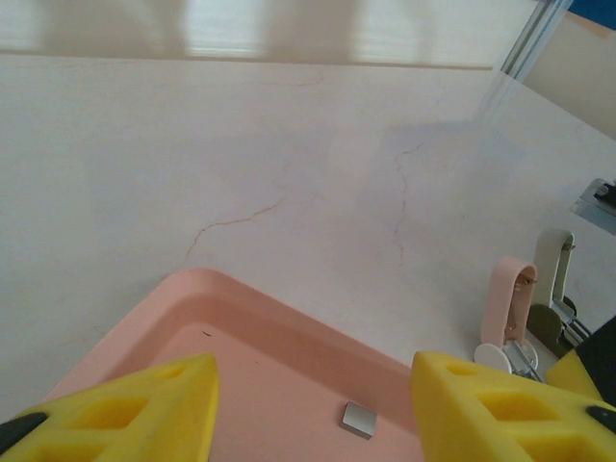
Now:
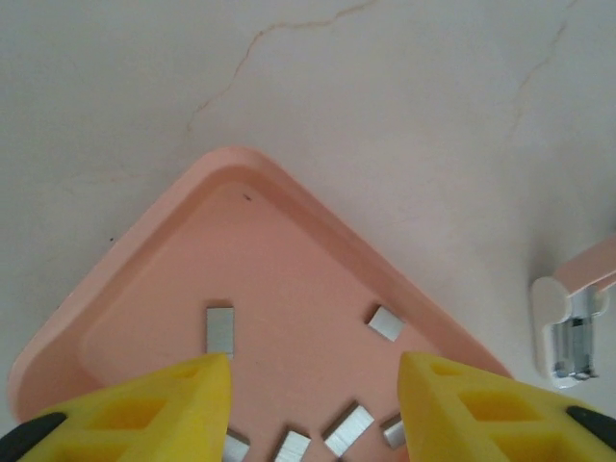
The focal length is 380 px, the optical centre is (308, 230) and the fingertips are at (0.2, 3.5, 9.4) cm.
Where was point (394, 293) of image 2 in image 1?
[357, 383]
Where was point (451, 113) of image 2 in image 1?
[353, 254]
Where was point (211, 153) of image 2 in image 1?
[177, 275]
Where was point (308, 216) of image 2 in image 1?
[260, 326]
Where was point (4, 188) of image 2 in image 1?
out of view
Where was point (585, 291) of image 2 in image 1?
[512, 345]
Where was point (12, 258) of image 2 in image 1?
out of view
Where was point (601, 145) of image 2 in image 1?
[467, 257]
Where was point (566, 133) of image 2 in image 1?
[439, 253]
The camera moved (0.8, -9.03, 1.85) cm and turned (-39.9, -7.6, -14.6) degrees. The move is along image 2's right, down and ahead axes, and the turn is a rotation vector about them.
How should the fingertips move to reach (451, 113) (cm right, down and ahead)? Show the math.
Same point in image 1: (353, 254)
Lens distortion: small
Corrected for the turn = (353, 254) rotated by (39.9, 7.6, 14.6) degrees = (454, -26)
Parallax in y = -26 - 113 = -139 px
Pixels from centre = -26 - 230 = -256 px
Depth = (focal length * move down - pixels from centre * move ahead) / parallax = (380 * (-9.03) - (-256) * 1.85) / (-139) = (-3431.4 - (-473.6)) / (-139) = -2957.8 / (-139) = 21.3 cm
Right of the camera = (x - centre x) * depth / focal length = (451 - 308) * 21.3 / 380 = 8.0 cm
Down from the camera = (y - centre y) * depth / focal length = (113 - 230) * 21.3 / 380 = -6.6 cm
From the fingertips = (right, down, depth) - fingertips = (8.0, -6.6, 21.3) - (0.2, 3.5, 9.4) = (7.8, -10.1, 11.9) cm
Would the fingertips close on that exact spot? no
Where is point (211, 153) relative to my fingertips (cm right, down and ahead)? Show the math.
Same point in image 1: (177, 275)
Lens distortion: small
Corrected for the turn = (177, 275) rotated by (39.9, 7.6, 14.6) degrees = (242, -49)
Parallax in y = -49 - 153 = -202 px
Pixels from centre = -49 - 230 = -279 px
Depth = (focal length * move down - pixels from centre * move ahead) / parallax = (380 * (-9.03) - (-279) * 1.85) / (-202) = (-3431.4 - (-516.15)) / (-202) = -2915.25 / (-202) = 14.4 cm
Right of the camera = (x - centre x) * depth / focal length = (211 - 308) * 14.4 / 380 = -3.7 cm
Down from the camera = (y - centre y) * depth / focal length = (153 - 230) * 14.4 / 380 = -2.9 cm
From the fingertips = (right, down, depth) - fingertips = (-3.7, -2.9, 14.4) - (0.2, 3.5, 9.4) = (-3.9, -6.4, 5.0) cm
Would the fingertips close on that exact spot? no
